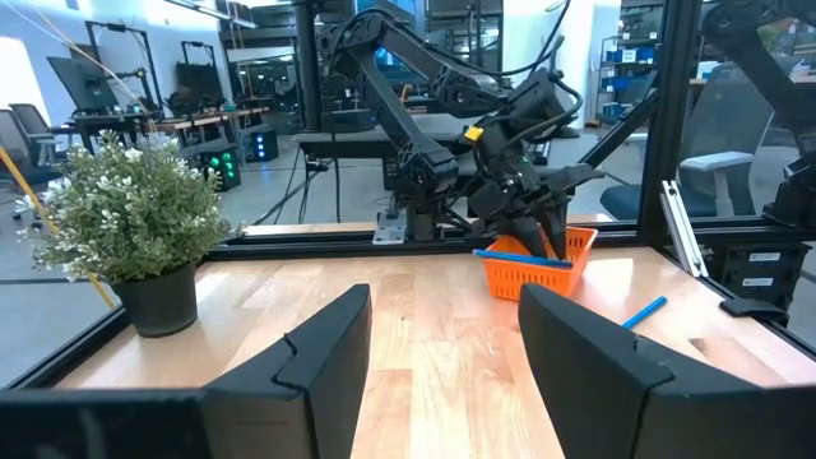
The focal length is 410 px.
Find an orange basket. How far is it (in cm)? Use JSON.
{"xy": [511, 274], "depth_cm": 49.8}
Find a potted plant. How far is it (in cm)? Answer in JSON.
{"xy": [131, 204], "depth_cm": 38.1}
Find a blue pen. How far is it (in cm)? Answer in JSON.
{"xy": [658, 301], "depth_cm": 48.4}
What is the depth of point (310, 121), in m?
1.131
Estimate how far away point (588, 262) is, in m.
0.607
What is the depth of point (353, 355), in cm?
8.5
